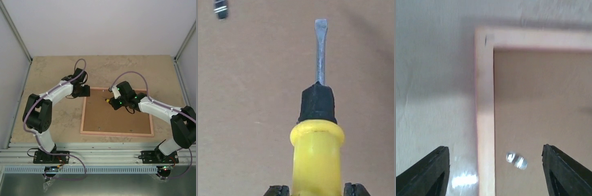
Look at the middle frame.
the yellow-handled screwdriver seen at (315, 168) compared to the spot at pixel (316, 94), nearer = yellow-handled screwdriver seen at (315, 168)
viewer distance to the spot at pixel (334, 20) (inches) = 7.5
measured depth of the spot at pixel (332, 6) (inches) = 7.6
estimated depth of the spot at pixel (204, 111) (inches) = 7.9
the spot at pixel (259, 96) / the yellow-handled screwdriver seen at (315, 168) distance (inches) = 4.2
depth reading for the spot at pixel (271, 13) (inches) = 8.0
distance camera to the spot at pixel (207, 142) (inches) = 7.7
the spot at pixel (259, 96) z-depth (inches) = 7.6
